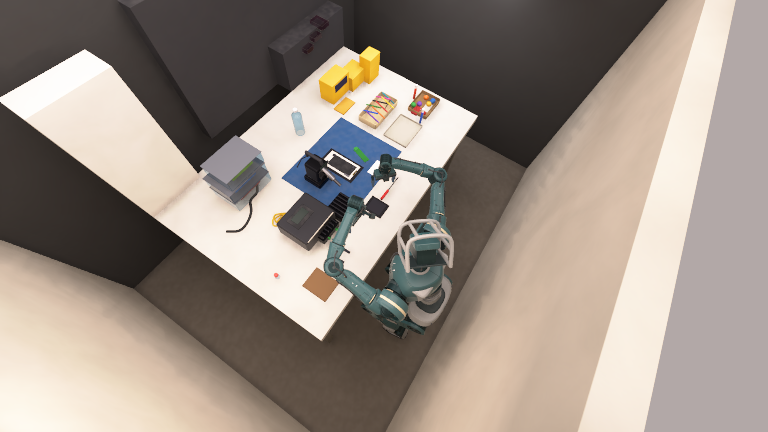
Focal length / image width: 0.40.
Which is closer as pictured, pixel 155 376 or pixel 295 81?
pixel 155 376

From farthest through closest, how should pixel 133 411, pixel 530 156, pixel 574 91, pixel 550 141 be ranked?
pixel 530 156 > pixel 550 141 > pixel 574 91 > pixel 133 411

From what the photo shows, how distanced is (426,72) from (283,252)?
84.17 inches

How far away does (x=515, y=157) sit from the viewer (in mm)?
3124

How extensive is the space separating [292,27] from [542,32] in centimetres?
171.9

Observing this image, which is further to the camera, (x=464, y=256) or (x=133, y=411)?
(x=464, y=256)

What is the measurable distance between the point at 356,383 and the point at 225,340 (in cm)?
98.2

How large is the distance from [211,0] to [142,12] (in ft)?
1.183

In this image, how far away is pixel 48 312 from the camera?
1166mm

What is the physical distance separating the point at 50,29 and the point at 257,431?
6.224 feet

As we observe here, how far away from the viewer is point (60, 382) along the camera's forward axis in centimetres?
85.7

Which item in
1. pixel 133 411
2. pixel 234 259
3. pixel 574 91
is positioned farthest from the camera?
pixel 574 91

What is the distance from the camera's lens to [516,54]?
7.802ft

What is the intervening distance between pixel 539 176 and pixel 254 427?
225.6cm

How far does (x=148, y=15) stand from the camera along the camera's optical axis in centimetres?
143.7

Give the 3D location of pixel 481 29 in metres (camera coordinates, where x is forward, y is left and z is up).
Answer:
(2.383, -0.729, 1.394)

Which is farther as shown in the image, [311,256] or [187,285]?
[187,285]

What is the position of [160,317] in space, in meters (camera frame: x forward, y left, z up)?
(2.155, 1.510, -0.686)

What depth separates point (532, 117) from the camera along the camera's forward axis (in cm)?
269.6

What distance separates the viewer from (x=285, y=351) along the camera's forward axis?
7.464ft

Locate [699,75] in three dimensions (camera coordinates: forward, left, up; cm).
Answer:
(97.5, -96.5, 43.0)

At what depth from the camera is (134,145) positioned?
1.533m

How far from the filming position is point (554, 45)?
219.1 centimetres
